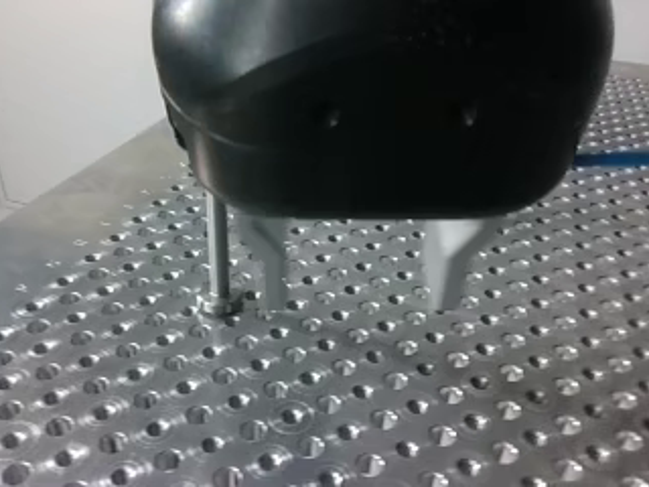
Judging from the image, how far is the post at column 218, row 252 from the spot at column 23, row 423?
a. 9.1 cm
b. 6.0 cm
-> a. 9.1 cm
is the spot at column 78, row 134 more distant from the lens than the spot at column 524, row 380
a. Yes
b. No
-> a. Yes
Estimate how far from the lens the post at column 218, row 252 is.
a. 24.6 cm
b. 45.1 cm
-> a. 24.6 cm
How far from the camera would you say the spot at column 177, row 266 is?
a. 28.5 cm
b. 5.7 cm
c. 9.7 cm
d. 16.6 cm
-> a. 28.5 cm
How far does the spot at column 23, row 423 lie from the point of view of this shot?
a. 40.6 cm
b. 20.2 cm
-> b. 20.2 cm
